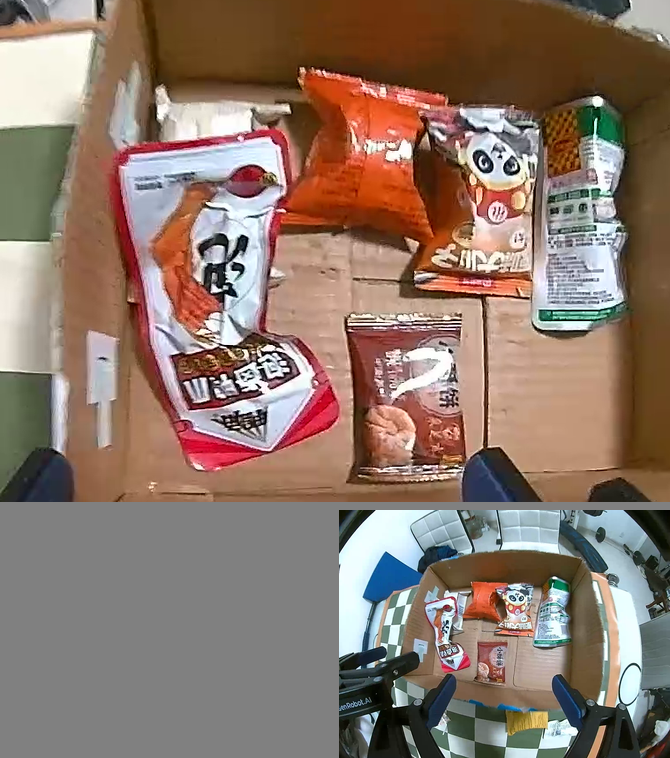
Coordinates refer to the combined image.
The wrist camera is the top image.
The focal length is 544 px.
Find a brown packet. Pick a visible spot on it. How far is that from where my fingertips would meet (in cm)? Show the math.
Where the fingertips would meet: at (264, 442), depth ~ 13.1 cm
Brown packet: at (403, 399), depth ~ 27.7 cm
Ahead = object depth - fingertip depth = 27.7 - 13.1 = 14.6 cm
Right of the fingertips ~ 7.3 cm
Down from the fingertips ~ 1.7 cm
Straight-line distance = sqrt(ahead**2 + right**2 + down**2) = sqrt(14.6**2 + 7.3**2 + 1.7**2) = 16.4 cm
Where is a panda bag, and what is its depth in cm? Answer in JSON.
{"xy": [485, 197], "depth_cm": 28.1}
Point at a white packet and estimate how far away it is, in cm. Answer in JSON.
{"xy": [208, 113], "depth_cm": 26.9}
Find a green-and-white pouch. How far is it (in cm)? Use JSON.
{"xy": [580, 222], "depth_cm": 28.2}
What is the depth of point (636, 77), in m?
0.259
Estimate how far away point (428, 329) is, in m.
0.290
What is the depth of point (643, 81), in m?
0.260
